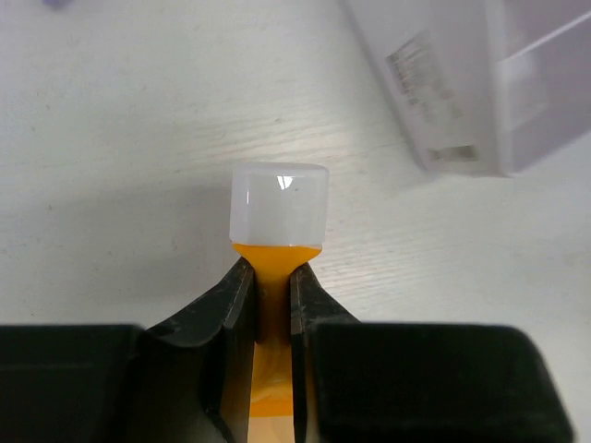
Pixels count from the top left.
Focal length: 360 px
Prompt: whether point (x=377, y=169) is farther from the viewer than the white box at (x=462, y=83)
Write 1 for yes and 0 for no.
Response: 1

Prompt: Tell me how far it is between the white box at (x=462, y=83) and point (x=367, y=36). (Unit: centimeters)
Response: approx 7.0 cm

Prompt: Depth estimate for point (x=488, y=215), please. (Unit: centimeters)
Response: Estimated at 23.8 cm.

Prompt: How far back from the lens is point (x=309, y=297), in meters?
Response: Roughly 0.098 m.

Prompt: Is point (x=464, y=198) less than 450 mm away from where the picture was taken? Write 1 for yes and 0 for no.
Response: 1

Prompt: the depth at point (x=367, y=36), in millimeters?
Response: 189 mm or so.

